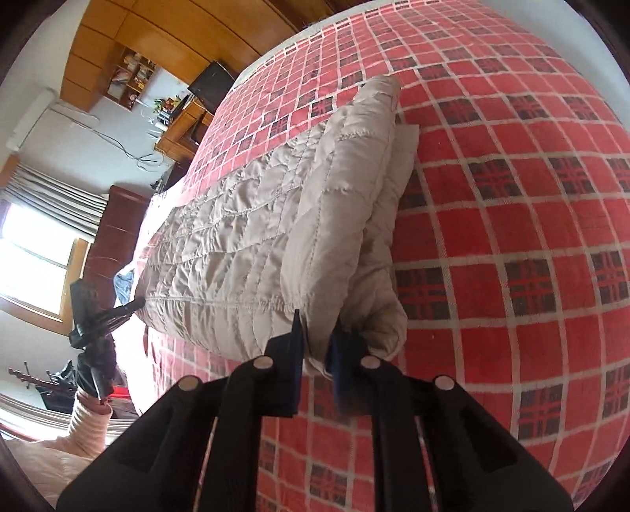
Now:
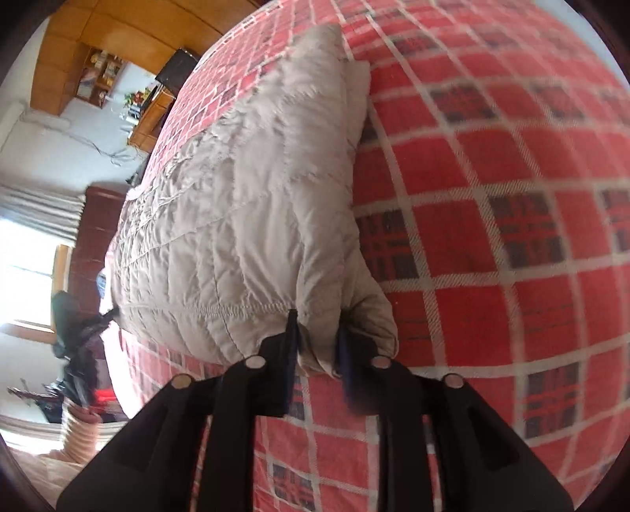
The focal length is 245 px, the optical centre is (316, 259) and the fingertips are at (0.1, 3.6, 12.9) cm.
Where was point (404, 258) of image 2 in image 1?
[440, 305]
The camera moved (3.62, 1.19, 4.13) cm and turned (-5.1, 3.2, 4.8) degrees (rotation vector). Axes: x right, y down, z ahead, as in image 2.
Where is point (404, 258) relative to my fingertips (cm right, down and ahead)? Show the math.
Same point in image 1: (440, 305)
Lens distortion: too large to triangulate
Estimated depth ~ 12.9 cm
Right of the camera ~ 4.8 cm
Down from the camera ~ -0.1 cm
From the fingertips = (right, down, depth) - fingertips = (4.8, -0.1, 12.9) - (0.1, 3.6, 12.9) = (4.7, -3.7, 0.0) cm
Between the fingers? no
